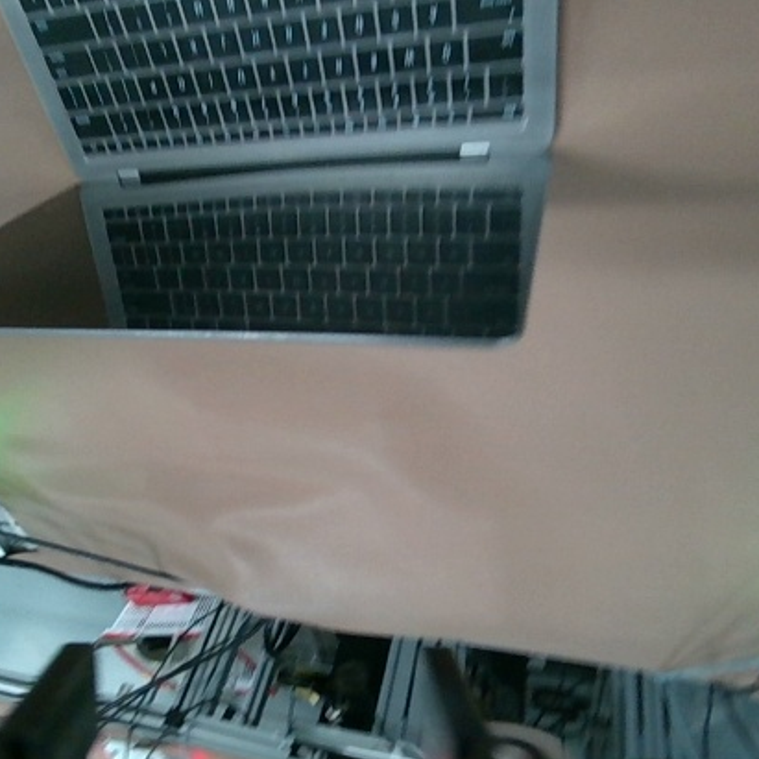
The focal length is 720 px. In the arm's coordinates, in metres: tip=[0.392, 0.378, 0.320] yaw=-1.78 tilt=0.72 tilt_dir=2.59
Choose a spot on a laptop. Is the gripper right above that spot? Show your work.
Laptop: at (307, 148)
Spot straight below the gripper: (451, 117)
Gap right in the image: about -0.080 m
Gap up in the image: about -0.027 m
Image right, in the arm's axes = (cos(yaw), sin(yaw)) = (cos(-1.78), sin(-1.78)) = (-0.208, -0.978)
Image up, in the arm's axes = (-sin(yaw), cos(yaw)) = (0.978, -0.208)
Move = gap right * image right + gap up * image up = -0.080 * (-0.208, -0.978) + (-0.027) * (0.978, -0.208) = (-0.010, 0.084) m
Goal = tip + move = (0.392, 0.378) + (-0.010, 0.084) = (0.382, 0.462) m
Length of the move = sqrt((-0.010)^2 + 0.084^2) = 0.085 m
Lined up (within 0.02 m)? 0.085 >= 0.02, so no
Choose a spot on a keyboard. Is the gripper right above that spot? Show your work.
Keyboard: at (167, 56)
Spot straight below the gripper: (451, 117)
Gap right in the image: about -0.161 m
Gap up in the image: about 0.018 m
Image right, in the arm's axes = (cos(yaw), sin(yaw)) = (cos(-1.78), sin(-1.78)) = (-0.208, -0.978)
Image up, in the arm's axes = (-sin(yaw), cos(yaw)) = (0.978, -0.208)
Move = gap right * image right + gap up * image up = -0.161 * (-0.208, -0.978) + 0.018 * (0.978, -0.208) = (0.051, 0.154) m
Goal = tip + move = (0.392, 0.378) + (0.051, 0.154) = (0.443, 0.532) m
Length of the move = sqrt(0.051^2 + 0.154^2) = 0.162 m
Lined up (within 0.02 m)? 0.162 >= 0.02, so no
